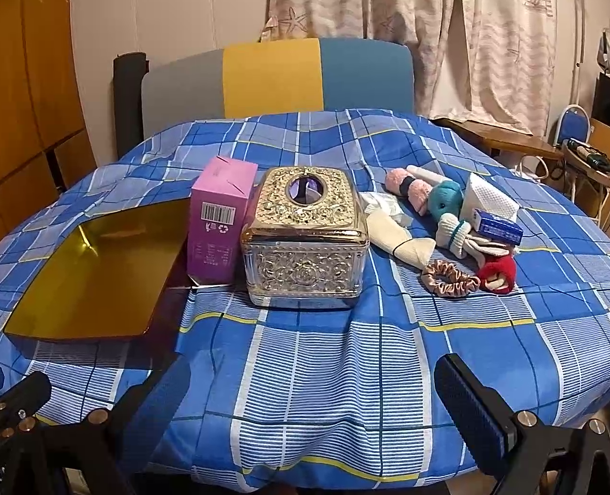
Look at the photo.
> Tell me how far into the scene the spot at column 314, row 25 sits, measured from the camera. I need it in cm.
Approximately 100.7 cm.
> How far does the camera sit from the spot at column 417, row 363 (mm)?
Roughly 243 mm.
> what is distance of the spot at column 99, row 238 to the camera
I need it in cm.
That's 45.7 cm.
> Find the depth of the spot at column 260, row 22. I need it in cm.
Close to 103.4 cm.
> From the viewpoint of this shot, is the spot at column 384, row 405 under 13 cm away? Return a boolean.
False
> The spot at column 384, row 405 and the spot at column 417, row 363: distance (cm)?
Around 5.3 cm.
